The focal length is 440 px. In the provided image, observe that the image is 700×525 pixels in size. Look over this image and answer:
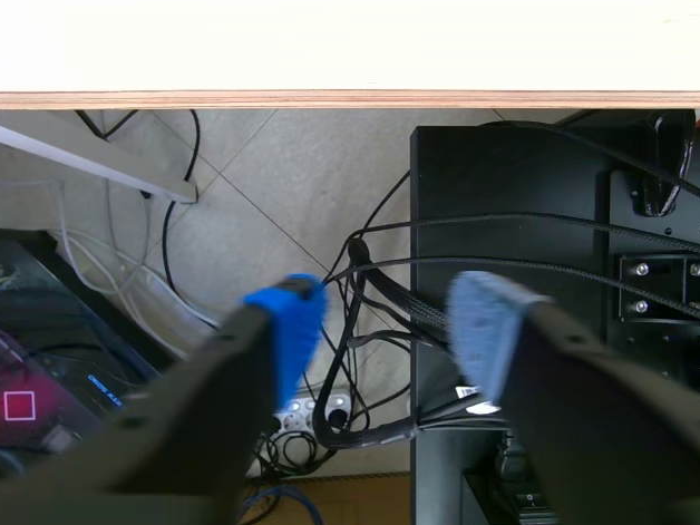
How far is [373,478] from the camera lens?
0.866 meters

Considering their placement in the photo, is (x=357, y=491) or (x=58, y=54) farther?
(x=357, y=491)

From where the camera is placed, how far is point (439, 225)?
363mm

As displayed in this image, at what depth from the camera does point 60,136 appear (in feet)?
1.422

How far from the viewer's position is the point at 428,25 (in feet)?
0.414

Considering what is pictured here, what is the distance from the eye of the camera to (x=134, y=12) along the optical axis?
0.123m

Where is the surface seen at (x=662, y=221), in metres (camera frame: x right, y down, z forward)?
(0.261, -0.035, 0.361)

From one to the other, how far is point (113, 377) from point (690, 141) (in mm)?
807

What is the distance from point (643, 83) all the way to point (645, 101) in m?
0.015

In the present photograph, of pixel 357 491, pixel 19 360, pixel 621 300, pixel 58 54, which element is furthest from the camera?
pixel 357 491

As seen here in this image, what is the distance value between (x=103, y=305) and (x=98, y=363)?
0.362 feet

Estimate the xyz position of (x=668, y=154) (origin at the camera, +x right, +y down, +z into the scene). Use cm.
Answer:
(25.5, -8.7, 34.7)

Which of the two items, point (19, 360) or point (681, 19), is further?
point (19, 360)

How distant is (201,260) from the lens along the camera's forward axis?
33.72 inches

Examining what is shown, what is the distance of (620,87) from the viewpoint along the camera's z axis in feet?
0.423

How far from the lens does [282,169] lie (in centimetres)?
85.1

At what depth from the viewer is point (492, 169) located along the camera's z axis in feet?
1.186

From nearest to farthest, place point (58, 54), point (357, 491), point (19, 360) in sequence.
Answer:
point (58, 54) → point (19, 360) → point (357, 491)

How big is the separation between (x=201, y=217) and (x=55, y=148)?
1.400 feet

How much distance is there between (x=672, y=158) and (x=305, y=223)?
0.616 m

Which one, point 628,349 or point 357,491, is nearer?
point 628,349

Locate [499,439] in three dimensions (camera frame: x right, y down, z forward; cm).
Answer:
(13.1, 15.5, 37.5)

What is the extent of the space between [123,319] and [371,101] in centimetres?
79.8
